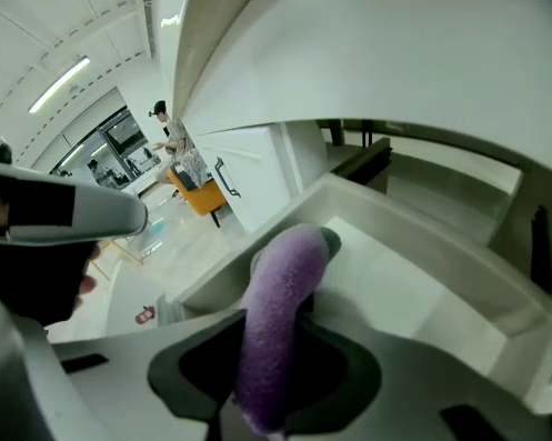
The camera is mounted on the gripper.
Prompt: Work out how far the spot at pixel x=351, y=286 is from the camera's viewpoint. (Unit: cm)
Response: 15.4 cm

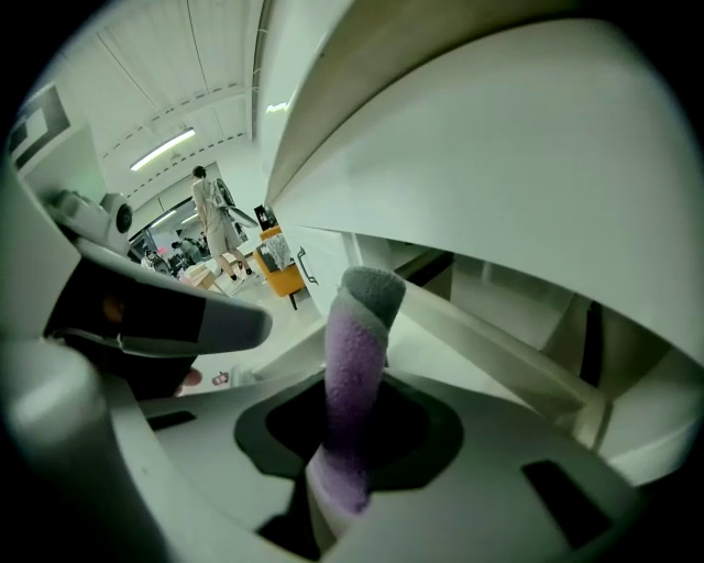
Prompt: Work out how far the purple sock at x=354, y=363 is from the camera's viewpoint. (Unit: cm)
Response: 7.4 cm

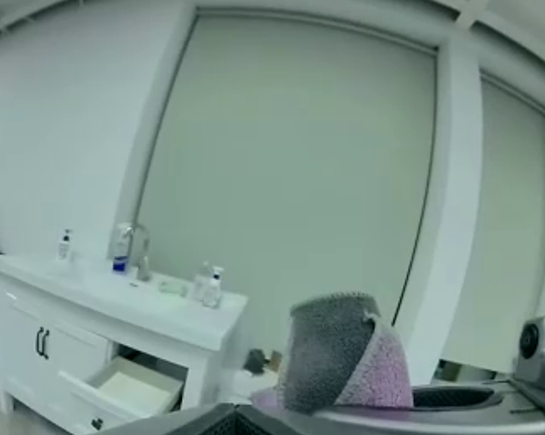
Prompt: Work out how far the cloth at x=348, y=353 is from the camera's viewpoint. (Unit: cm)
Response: 11.0 cm

